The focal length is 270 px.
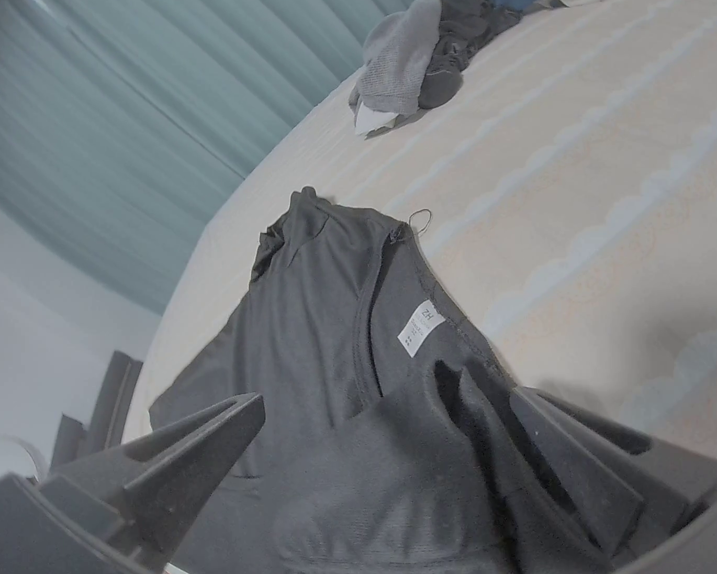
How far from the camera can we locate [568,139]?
0.14m

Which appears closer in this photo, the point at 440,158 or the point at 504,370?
the point at 504,370

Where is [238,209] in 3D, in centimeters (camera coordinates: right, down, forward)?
(-42.8, -26.4, 89.6)

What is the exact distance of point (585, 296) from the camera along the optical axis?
10.4cm

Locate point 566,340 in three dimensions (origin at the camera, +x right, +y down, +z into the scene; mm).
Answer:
(95, 27, 104)

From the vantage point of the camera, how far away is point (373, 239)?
0.23m

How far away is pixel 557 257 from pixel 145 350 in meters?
2.85

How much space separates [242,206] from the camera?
2.860ft

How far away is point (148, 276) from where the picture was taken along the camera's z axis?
1.99 metres

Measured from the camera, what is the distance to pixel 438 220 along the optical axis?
7.92 inches

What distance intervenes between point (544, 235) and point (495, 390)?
9.1 centimetres

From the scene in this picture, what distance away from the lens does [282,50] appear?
3.492 ft

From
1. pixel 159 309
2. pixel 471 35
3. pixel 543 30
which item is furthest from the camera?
pixel 159 309

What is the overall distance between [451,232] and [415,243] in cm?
2.9

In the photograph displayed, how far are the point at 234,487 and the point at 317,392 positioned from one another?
0.13 metres

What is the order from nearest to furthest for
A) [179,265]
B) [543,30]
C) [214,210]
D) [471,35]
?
[543,30] < [471,35] < [214,210] < [179,265]

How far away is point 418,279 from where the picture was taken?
0.18m

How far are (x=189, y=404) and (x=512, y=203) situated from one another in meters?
0.47

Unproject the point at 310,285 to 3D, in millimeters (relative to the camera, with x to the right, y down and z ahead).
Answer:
(-48, -1, 270)

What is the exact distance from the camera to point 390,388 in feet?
0.52

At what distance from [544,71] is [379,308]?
11.52 inches

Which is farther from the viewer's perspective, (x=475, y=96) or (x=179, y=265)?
(x=179, y=265)

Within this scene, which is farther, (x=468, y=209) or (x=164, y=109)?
(x=164, y=109)
